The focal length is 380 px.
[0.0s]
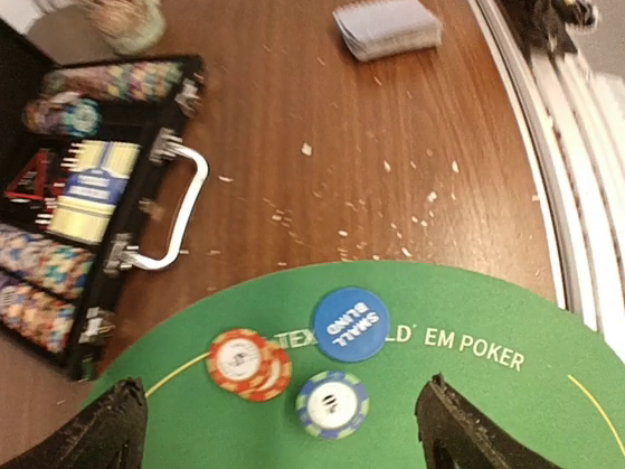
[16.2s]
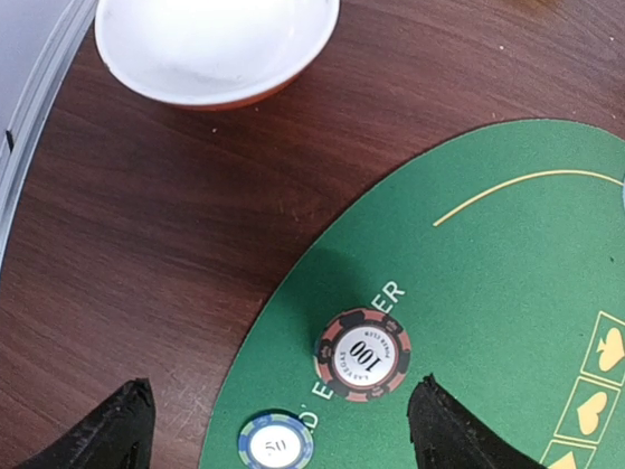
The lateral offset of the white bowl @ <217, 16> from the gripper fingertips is 0.039 m to the left.
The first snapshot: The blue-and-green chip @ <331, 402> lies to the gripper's right.
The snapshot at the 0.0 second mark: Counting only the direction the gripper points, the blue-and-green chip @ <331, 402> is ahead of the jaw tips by 0.066 m.
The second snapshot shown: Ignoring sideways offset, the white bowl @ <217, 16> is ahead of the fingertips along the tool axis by 0.165 m.
